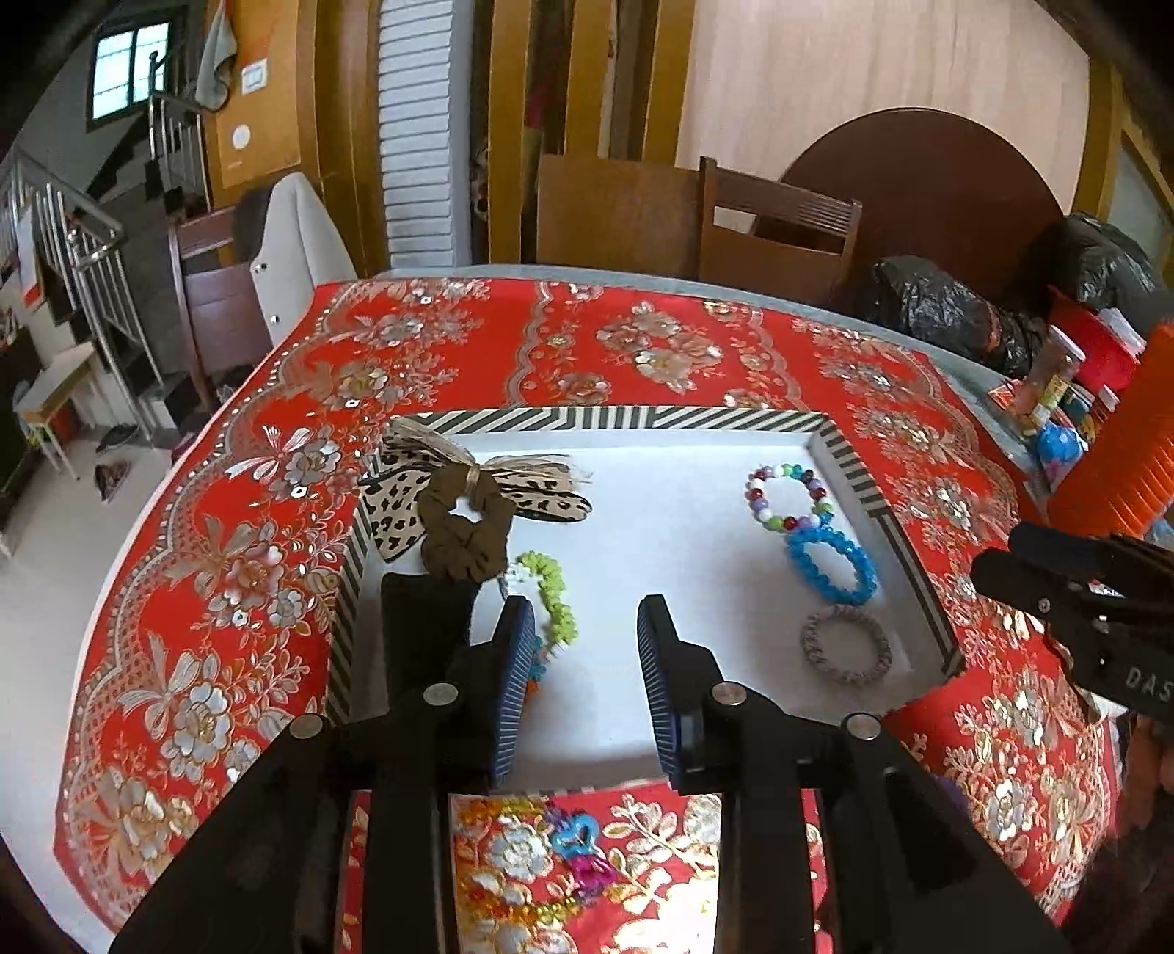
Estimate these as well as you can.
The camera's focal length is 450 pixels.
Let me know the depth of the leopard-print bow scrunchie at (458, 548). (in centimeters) 21.4cm.
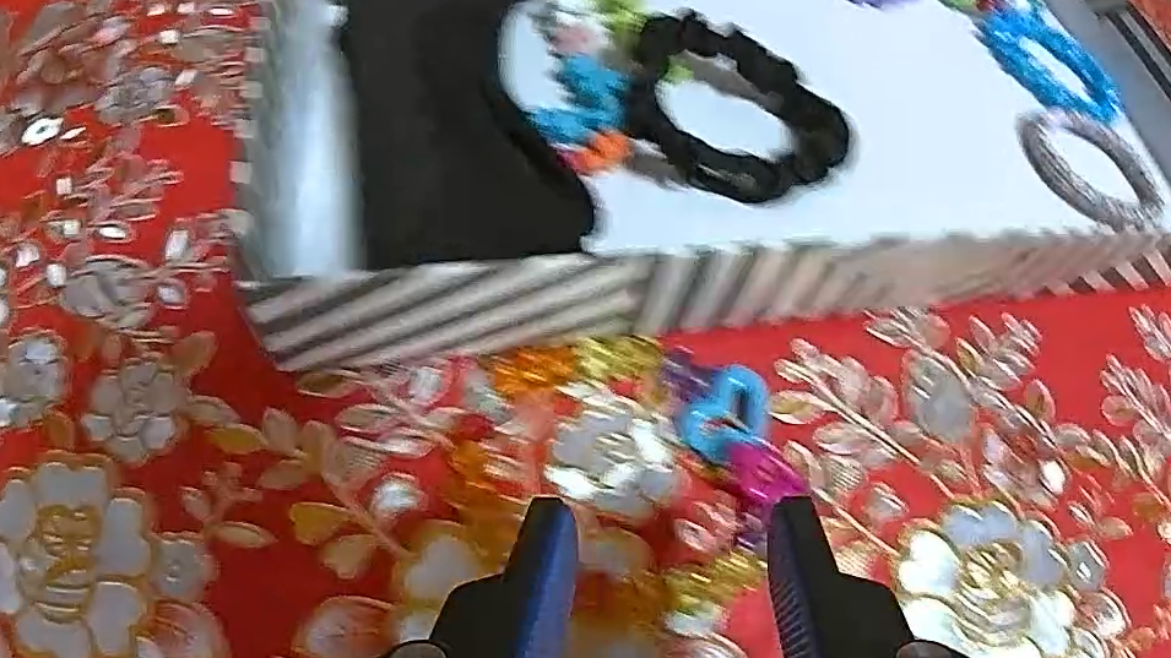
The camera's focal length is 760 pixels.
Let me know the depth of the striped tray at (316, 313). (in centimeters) 13.3cm.
